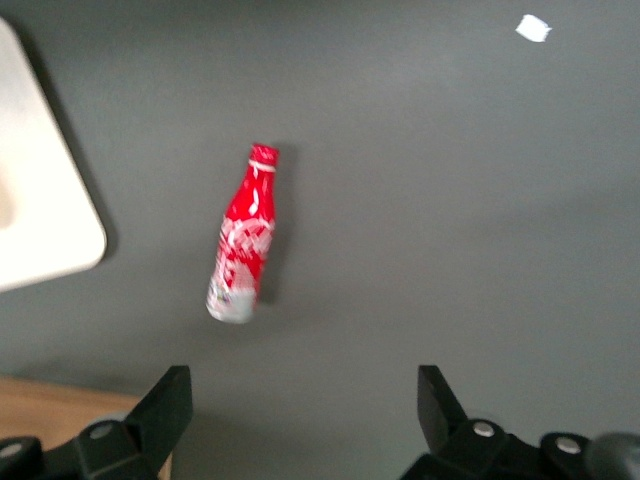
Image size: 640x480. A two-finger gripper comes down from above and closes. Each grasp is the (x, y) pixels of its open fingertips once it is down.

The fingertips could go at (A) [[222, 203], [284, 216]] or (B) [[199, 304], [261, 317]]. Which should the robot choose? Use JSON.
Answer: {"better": "A", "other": "off_balance"}

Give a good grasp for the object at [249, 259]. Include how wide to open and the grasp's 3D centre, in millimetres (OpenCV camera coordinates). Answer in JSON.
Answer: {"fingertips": [[215, 224], [280, 241]], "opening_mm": 71, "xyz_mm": [-81, -8, 409]}

